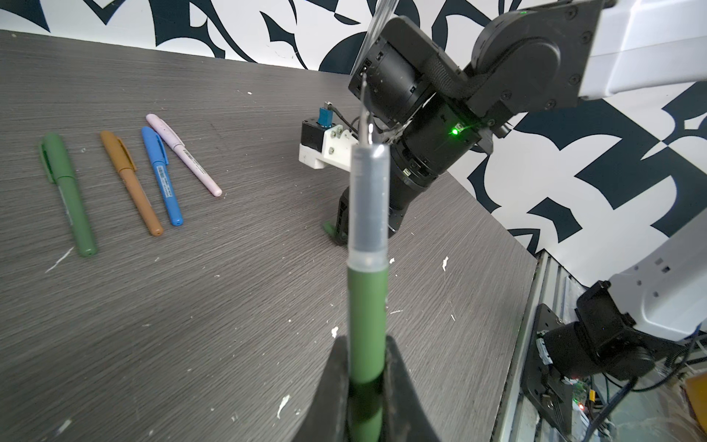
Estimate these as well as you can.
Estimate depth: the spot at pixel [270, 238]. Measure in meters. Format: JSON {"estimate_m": 0.302}
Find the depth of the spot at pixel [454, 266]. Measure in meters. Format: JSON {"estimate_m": 0.438}
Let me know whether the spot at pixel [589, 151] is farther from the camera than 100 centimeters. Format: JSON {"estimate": false}
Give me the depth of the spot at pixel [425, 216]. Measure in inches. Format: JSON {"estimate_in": 19.3}
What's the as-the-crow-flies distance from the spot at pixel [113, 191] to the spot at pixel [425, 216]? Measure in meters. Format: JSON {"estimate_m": 0.452}
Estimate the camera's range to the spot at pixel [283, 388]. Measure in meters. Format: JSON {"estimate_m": 0.218}
